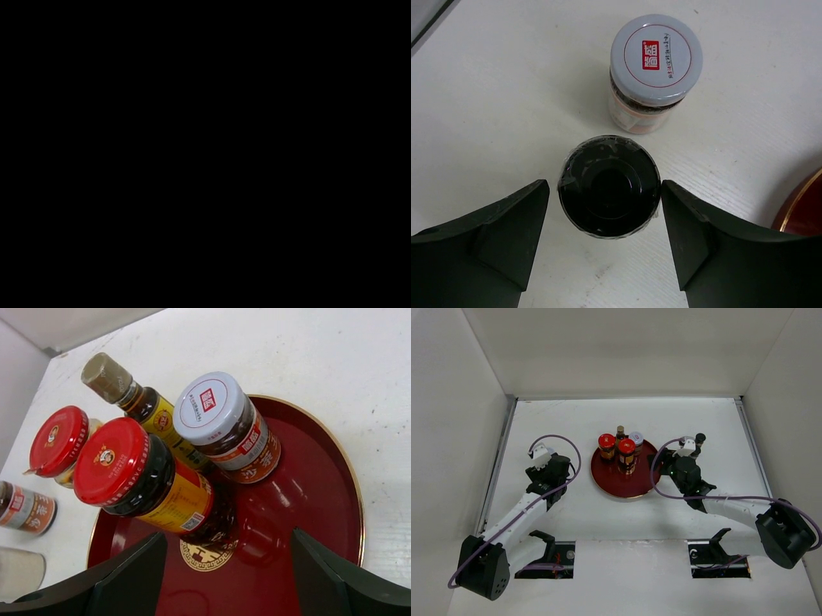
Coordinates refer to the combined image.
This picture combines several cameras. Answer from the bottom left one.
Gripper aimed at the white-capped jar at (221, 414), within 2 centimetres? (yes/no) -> Yes.
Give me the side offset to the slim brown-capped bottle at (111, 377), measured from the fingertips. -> 8.8 centimetres to the left.
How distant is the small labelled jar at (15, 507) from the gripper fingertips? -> 39.5 centimetres.
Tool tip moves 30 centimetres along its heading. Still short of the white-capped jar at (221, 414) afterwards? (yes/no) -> No.
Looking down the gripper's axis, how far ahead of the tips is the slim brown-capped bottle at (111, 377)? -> 13.4 centimetres.
